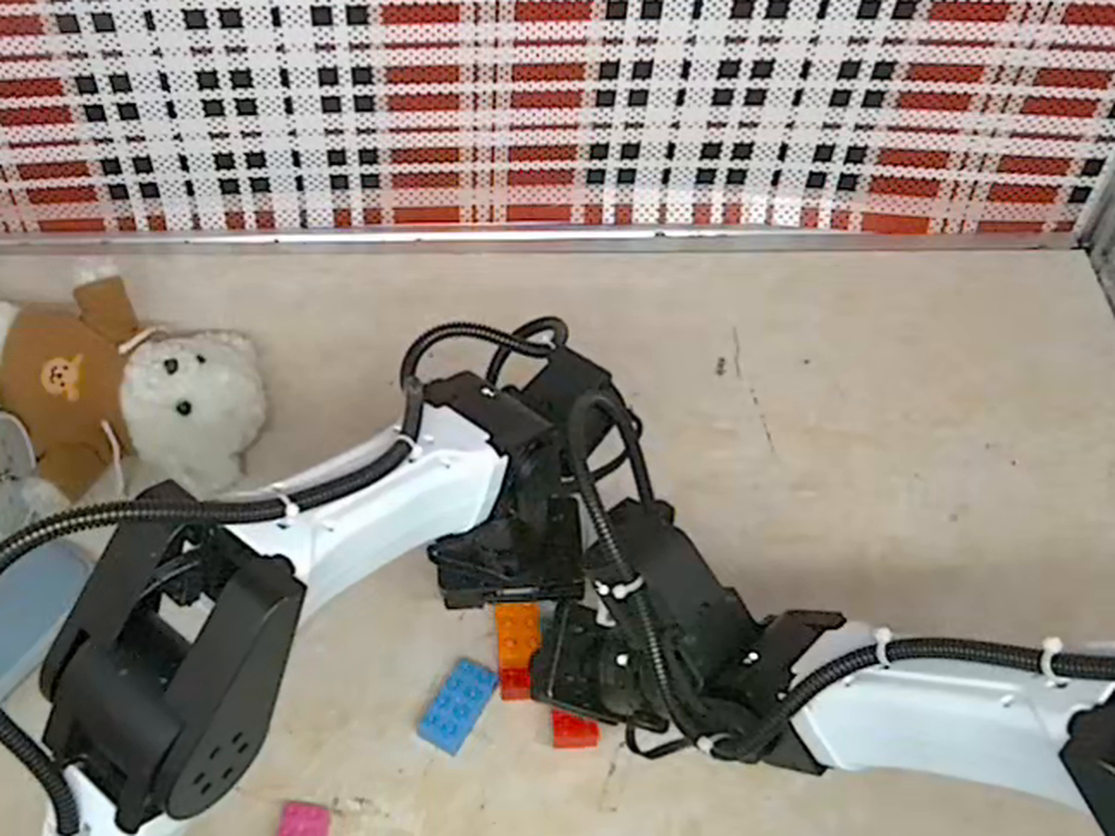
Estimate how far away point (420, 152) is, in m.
1.23
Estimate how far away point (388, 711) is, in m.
0.93
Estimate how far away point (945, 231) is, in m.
1.27
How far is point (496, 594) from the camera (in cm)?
86.0
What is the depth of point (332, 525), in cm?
59.4
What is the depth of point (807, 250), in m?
1.29
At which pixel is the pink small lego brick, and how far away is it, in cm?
(301, 826), 86.2 cm
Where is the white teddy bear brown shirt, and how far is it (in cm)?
(107, 403), 102.9 cm
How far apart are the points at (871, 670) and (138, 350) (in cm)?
64.3
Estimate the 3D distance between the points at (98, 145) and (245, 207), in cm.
15.5
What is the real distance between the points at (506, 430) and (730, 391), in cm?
47.3
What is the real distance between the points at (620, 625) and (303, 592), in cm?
25.6
